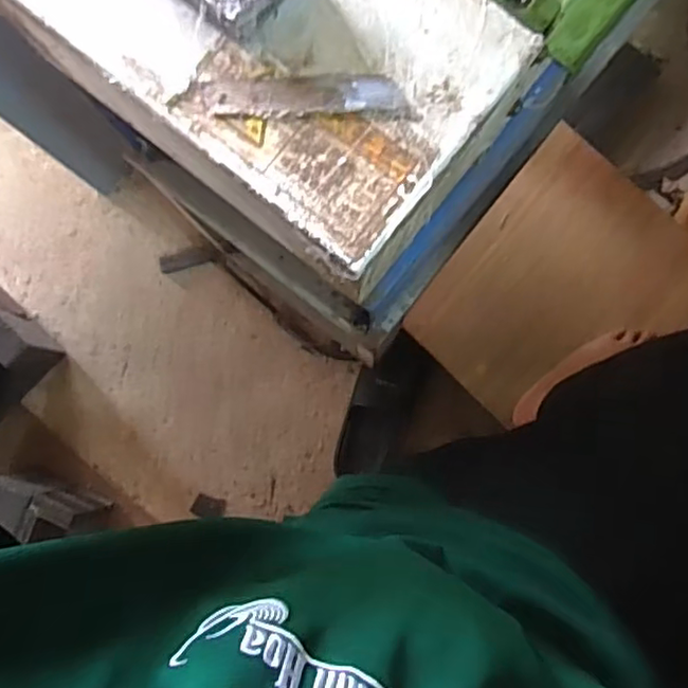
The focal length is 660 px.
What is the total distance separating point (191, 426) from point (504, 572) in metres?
0.845

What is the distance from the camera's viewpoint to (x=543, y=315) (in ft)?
3.373

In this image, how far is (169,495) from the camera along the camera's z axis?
46.65 inches

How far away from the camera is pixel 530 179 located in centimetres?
105.4

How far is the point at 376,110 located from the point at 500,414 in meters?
0.776

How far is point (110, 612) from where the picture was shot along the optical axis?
0.210 meters

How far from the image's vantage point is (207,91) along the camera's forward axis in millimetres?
324

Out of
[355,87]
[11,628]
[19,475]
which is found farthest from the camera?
[19,475]

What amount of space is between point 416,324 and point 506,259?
0.175 m

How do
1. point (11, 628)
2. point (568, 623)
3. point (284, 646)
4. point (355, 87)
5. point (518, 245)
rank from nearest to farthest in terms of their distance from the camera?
point (11, 628) → point (284, 646) → point (355, 87) → point (568, 623) → point (518, 245)

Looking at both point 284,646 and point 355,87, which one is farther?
point 355,87

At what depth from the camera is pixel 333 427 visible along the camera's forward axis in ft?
3.902

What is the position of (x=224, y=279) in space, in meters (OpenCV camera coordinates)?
(-0.218, -0.117, 1.204)

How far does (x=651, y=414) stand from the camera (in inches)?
28.64

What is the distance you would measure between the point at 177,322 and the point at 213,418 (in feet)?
0.622

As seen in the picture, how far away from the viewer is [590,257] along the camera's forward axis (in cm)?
102.3

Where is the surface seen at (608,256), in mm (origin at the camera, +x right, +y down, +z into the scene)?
(409, -135, 1019)

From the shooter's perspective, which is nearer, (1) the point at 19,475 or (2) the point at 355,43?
(2) the point at 355,43

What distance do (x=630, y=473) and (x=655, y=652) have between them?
0.186m

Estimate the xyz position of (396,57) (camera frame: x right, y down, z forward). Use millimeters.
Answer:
(26, -141, 324)

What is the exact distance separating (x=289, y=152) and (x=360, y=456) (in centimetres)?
86.6

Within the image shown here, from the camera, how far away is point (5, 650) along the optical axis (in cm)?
17.6

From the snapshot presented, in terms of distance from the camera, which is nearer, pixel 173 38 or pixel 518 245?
pixel 173 38
